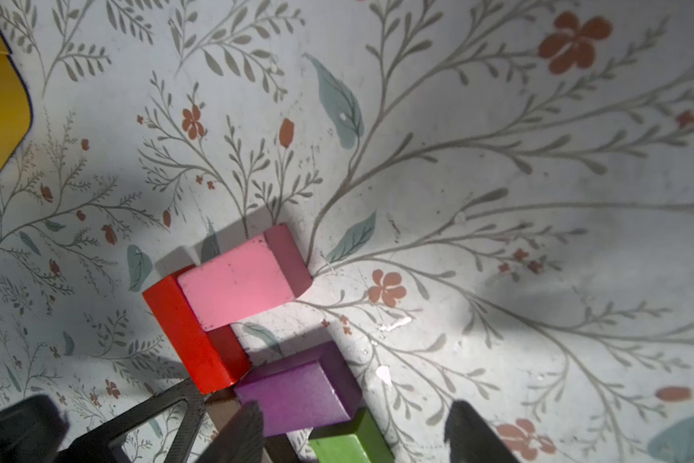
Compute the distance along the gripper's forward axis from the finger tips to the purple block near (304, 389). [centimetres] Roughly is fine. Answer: 3 cm
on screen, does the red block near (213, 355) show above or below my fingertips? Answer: above
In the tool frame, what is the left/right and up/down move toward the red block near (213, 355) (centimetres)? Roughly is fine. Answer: left by 8 cm, down by 3 cm
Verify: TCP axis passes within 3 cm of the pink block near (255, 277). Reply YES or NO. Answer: NO
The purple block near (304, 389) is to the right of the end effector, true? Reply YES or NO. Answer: NO
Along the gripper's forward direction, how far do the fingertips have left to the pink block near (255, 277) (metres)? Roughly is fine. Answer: 0.05 m
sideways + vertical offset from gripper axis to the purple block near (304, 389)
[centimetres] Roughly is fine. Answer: left by 3 cm, down by 3 cm
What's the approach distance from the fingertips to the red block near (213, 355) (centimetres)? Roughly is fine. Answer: 5 cm
